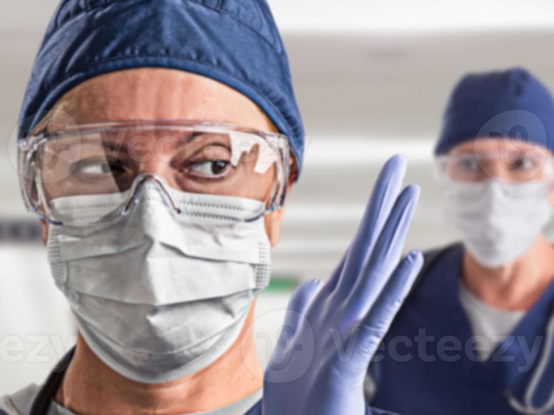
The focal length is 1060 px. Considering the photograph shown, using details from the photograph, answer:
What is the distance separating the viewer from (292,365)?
119cm

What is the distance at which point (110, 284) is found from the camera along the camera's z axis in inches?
52.1

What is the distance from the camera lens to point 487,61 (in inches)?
118

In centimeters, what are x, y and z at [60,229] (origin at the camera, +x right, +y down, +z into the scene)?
(-27, 3, 137)

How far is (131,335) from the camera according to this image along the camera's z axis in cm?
133

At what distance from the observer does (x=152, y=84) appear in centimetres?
137

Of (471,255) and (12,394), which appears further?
(471,255)

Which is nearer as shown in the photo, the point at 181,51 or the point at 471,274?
the point at 181,51

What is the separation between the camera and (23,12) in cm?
226

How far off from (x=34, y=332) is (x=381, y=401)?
687 mm

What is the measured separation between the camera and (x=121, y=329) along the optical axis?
52.8 inches

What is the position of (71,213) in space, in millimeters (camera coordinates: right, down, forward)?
(-254, 8, 1355)

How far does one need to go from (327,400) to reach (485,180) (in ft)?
3.66

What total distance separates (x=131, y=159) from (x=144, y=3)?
215mm

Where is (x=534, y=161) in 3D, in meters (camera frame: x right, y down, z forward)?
(0.54, -0.10, 2.18)

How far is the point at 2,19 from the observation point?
7.34 ft

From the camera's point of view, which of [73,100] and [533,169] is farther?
[533,169]

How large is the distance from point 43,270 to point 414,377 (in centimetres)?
76

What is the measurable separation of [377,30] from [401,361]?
104cm

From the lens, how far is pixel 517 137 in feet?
7.20

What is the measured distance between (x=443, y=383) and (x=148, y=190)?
1.04 metres

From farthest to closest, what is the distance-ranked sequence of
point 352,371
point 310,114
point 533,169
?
point 310,114 → point 533,169 → point 352,371

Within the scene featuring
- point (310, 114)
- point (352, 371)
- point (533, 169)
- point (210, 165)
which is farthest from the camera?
point (310, 114)
